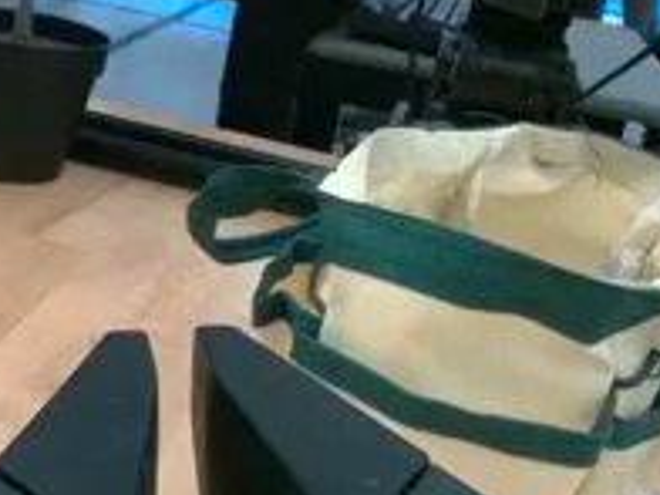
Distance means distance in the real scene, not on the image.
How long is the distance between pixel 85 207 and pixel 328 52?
44.5 centimetres

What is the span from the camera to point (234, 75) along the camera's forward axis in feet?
3.69

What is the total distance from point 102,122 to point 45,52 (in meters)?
0.15

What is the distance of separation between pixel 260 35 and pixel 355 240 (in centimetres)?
80.0

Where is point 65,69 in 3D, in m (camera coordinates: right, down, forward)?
(-0.169, -0.115, 0.684)

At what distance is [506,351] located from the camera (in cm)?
33.1

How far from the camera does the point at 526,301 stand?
325 millimetres

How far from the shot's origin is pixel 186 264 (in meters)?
0.65

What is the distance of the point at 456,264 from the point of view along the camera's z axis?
325 millimetres

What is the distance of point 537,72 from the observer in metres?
0.71

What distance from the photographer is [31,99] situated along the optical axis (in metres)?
0.68

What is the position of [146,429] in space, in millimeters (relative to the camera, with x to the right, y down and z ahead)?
(-14, 14, 83)

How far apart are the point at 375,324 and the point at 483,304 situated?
0.03 meters

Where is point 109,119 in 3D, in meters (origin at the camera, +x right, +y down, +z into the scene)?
(-0.170, -0.099, 0.829)

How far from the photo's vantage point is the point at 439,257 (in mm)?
326

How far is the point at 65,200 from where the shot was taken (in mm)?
696
